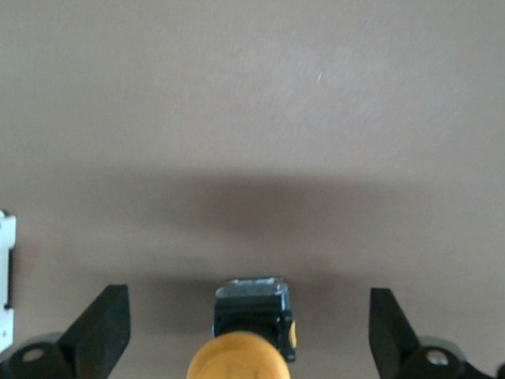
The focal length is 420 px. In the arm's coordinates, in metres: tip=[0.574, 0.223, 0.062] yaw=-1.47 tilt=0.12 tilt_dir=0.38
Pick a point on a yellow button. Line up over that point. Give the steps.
Yellow button: pixel (244, 361)
Going straight down, the gripper lands at: (264, 257)
Error right in the picture: about -0.003 m
Error up in the picture: about -0.018 m
Picture right, in the arm's axes = (cos(yaw), sin(yaw)) = (cos(-1.47), sin(-1.47)) = (0.101, -0.995)
Picture up, in the arm's axes = (-sin(yaw), cos(yaw)) = (0.995, 0.101)
Move = error right * picture right + error up * picture up = -0.003 * (0.101, -0.995) + (-0.018) * (0.995, 0.101) = (-0.018, 0.001) m
Goal = tip + move = (0.574, 0.223) + (-0.018, 0.001) = (0.556, 0.224) m
Length of the move = sqrt((-0.018)^2 + 0.001^2) = 0.018 m
Lined up before moving (within 0.02 m)? 0.018 < 0.02, so yes
